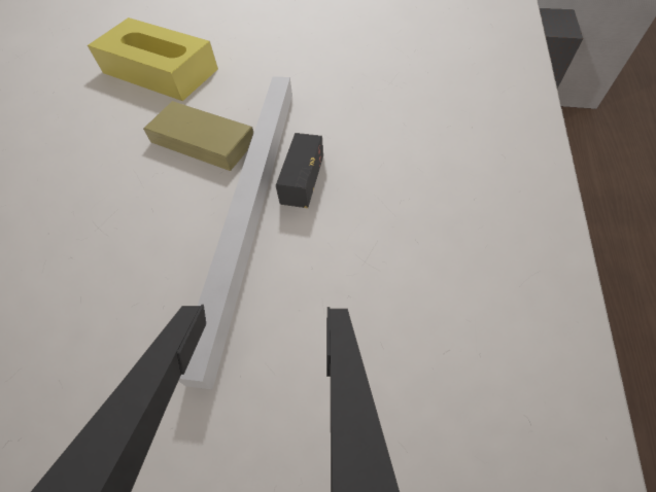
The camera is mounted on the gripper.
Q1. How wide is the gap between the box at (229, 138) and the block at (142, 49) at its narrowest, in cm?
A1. 2 cm

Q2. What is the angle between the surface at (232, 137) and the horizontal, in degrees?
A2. 1 degree

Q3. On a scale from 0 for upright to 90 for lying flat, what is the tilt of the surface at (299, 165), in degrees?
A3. 90 degrees

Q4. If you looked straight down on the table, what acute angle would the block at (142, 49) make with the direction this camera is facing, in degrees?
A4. 58 degrees

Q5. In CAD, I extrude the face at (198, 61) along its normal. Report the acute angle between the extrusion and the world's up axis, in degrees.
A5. 90 degrees

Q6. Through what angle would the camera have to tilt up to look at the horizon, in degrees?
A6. 57 degrees

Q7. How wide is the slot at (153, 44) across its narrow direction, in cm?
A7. 2 cm

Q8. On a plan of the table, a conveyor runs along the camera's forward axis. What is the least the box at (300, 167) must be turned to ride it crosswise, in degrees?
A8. 78 degrees

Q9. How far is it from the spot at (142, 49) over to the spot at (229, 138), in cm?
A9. 15 cm

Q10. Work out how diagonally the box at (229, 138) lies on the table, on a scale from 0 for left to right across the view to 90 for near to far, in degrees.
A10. 26 degrees

